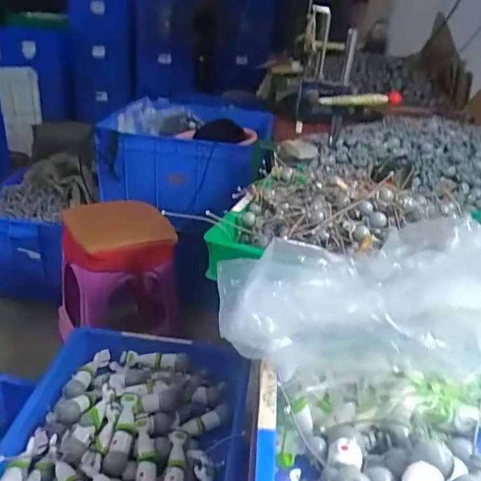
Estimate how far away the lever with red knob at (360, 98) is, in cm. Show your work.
Edge pixels: (318, 101), (402, 97)
Real size ≈ 22.3 cm
Size in the image = √((402 − 318)² + (101 − 97)²) = 84 px
Focal length ≈ 470 px
Depth = focal length × real size ÷ size in the image = 470 × 22.3 ÷ 84 = 124.8 cm
